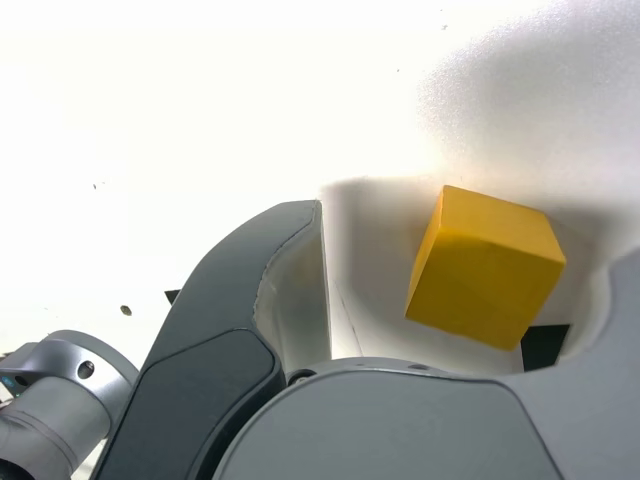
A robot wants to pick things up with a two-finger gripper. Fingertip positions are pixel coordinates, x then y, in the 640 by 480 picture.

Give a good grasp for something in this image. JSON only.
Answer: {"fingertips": [[388, 223], [586, 242]]}

